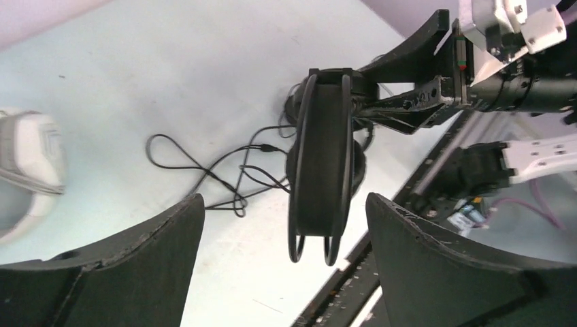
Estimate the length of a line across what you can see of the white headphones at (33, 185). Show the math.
Physical size ≈ 16.2 cm
Edge pixels: (33, 112), (33, 226)
Apparent size = 226 - 112 = 114 px
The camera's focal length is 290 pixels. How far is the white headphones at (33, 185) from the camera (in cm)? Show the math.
Distance = focal length × physical size / apparent size = 290 × 16.2 / 114 = 41.2 cm
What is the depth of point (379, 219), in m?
0.125
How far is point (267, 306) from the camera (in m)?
0.469
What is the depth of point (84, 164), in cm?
48.5
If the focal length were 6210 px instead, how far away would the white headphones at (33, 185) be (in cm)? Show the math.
Distance = focal length × physical size / apparent size = 6210 × 16.2 / 114 = 882.5 cm
